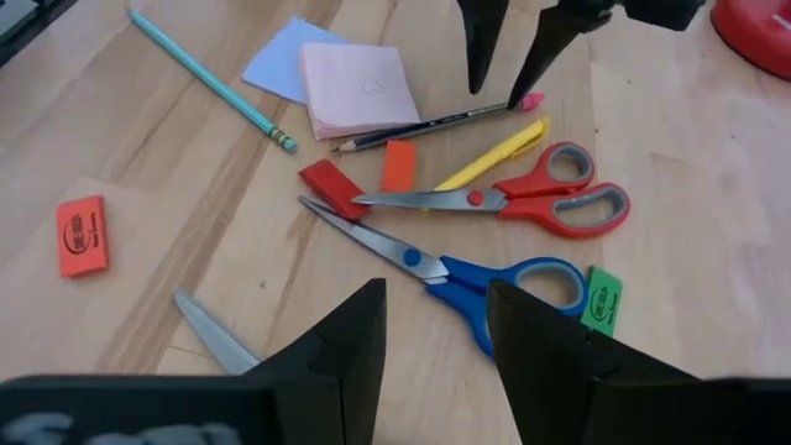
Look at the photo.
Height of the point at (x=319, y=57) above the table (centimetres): 1.7
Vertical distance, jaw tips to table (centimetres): 11.5
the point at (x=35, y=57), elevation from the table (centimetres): 0.0
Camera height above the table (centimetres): 21.6
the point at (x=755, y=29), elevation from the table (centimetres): 2.2
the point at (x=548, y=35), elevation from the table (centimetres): 8.2
